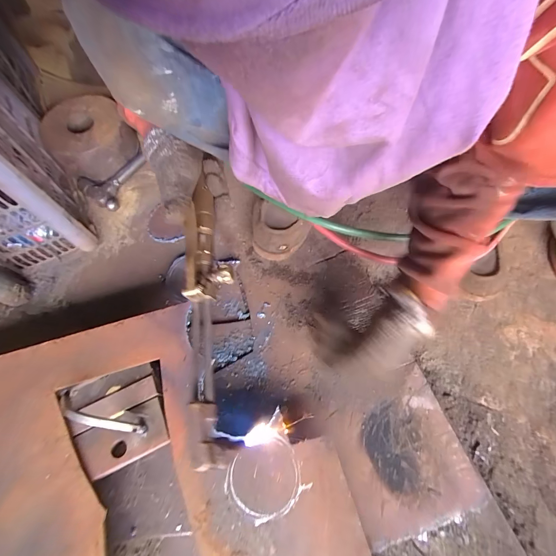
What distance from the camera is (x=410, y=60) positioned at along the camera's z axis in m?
0.151

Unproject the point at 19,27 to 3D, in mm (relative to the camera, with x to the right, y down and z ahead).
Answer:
(-622, -605, 715)

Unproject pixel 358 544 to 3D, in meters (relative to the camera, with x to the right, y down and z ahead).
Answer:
(0.093, 0.305, 0.341)

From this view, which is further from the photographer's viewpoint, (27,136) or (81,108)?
(81,108)

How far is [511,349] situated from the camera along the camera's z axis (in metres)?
0.502

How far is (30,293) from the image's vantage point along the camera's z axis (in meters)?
0.524

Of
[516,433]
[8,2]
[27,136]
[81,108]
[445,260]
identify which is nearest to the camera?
[445,260]

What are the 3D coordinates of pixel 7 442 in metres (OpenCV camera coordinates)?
(-0.353, 0.214, 0.387)

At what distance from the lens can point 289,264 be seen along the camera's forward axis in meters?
0.545

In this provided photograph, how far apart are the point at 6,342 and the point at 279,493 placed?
504mm

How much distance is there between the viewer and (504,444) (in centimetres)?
44.7

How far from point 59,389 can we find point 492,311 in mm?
697

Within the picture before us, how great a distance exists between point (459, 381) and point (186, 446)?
1.404ft

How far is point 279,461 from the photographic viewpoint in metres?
0.376

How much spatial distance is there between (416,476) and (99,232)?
2.200ft

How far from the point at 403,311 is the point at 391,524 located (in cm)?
27.8

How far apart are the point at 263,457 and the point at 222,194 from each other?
340 mm

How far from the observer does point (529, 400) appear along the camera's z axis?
18.55 inches

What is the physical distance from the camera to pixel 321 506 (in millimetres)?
356

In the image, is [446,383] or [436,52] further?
[446,383]

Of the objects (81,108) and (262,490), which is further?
(81,108)

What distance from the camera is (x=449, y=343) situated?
0.508 m

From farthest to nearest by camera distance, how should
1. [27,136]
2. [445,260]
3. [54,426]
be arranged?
[27,136]
[54,426]
[445,260]
